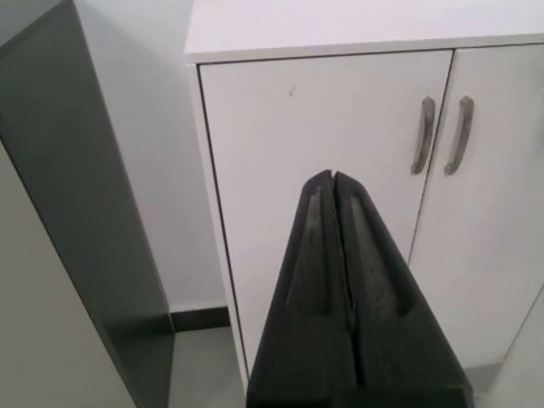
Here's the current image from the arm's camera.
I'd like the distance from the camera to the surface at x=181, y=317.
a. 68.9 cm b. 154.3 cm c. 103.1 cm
c. 103.1 cm

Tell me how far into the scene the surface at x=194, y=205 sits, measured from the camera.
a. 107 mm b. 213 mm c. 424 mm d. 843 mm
d. 843 mm

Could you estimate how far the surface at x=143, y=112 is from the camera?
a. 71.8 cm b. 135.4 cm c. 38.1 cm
a. 71.8 cm

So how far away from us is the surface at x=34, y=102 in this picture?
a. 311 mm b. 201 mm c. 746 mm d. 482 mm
d. 482 mm

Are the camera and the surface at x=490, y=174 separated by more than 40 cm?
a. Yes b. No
a. Yes

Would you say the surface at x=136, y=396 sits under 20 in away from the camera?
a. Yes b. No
b. No

